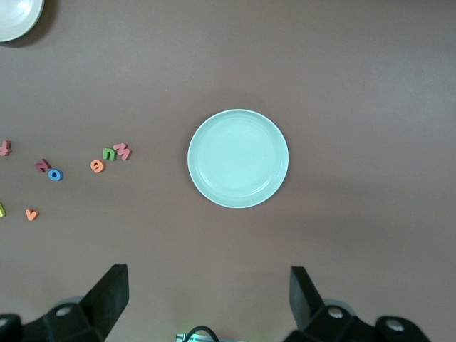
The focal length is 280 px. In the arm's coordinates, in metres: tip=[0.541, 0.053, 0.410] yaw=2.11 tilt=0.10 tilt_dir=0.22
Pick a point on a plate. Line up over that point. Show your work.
Plate: pixel (238, 149)
Spot straight below the gripper: (228, 158)
Gap right in the picture ≈ 0.020 m
Gap up in the picture ≈ 0.018 m
Picture right, in the arm's axes = (cos(yaw), sin(yaw)) = (cos(2.11), sin(2.11)) = (-0.513, 0.858)
Picture up, in the arm's axes = (-sin(yaw), cos(yaw)) = (-0.858, -0.513)
Move = gap right × picture right + gap up × picture up = 0.020 × (-0.513, 0.858) + 0.018 × (-0.858, -0.513) = (-0.026, 0.008) m
Goal = tip + move = (0.541, 0.053) + (-0.026, 0.008) = (0.515, 0.061) m
Distance to move = √((-0.026)² + 0.008²) = 0.027 m
Already lined up (within 0.02 m)? 0.027 ≥ 0.02, so no
